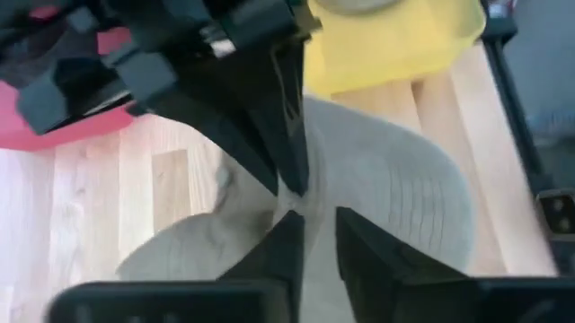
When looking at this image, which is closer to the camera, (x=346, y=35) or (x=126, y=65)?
(x=126, y=65)

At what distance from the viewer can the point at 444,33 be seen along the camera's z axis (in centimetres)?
33.4

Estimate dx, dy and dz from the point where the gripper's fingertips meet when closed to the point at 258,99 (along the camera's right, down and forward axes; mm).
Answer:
(-23, -45, 7)

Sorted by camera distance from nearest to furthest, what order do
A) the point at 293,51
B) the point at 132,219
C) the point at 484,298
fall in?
the point at 484,298 → the point at 293,51 → the point at 132,219

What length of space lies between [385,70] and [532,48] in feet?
0.596

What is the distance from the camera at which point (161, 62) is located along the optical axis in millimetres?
108

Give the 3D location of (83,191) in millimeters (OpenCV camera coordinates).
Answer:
(-269, 35, 375)

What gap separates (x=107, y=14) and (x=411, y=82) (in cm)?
32.7

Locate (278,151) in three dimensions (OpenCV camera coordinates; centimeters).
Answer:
(-0.5, -0.6, 12.9)

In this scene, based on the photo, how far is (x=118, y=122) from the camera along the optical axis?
37.7 cm

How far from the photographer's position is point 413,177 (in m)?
0.148

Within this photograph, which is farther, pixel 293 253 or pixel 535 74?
pixel 535 74

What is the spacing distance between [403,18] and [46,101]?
381 mm

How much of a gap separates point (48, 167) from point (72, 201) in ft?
0.213

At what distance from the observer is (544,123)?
315 mm

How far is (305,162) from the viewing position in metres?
0.142

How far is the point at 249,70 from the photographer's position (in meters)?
0.110

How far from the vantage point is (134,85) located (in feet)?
0.372

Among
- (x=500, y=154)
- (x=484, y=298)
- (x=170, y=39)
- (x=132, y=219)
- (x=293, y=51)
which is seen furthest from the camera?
(x=132, y=219)

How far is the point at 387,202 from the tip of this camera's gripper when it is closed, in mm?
53

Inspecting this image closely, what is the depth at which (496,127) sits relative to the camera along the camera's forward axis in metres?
0.323

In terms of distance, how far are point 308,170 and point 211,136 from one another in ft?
0.162

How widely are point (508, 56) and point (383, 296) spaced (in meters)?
0.397

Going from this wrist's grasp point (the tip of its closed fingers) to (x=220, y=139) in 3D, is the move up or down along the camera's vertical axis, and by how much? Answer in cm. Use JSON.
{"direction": "up", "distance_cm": 3.0}

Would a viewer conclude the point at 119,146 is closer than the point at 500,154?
No

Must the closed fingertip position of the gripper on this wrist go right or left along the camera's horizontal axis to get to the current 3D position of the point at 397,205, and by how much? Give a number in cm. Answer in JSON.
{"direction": "right", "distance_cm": 4.4}

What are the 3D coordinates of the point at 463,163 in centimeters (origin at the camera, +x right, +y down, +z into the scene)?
(19.2, -0.1, 31.9)
